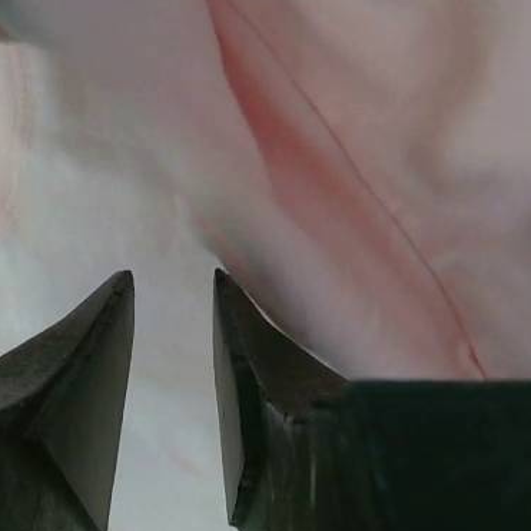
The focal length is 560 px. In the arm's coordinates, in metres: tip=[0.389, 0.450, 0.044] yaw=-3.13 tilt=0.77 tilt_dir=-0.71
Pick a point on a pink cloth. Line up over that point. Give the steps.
Pink cloth: pixel (367, 78)
Spot straight below the gripper: (211, 258)
Gap right in the image: about 0.039 m
Gap up in the image: about 0.055 m
Image right, in the arm's axes = (cos(yaw), sin(yaw)) = (cos(-3.13), sin(-3.13)) = (-1.000, -0.012)
Image up, in the arm's axes = (-sin(yaw), cos(yaw)) = (0.012, -1.000)
Move = gap right * image right + gap up * image up = 0.039 * (-1.000, -0.012) + 0.055 * (0.012, -1.000) = (-0.038, -0.055) m
Goal = tip + move = (0.389, 0.450) + (-0.038, -0.055) = (0.351, 0.395) m
Distance to move = sqrt((-0.038)^2 + (-0.055)^2) = 0.067 m
Lined up before moving (within 0.02 m)? 0.067 >= 0.02, so no
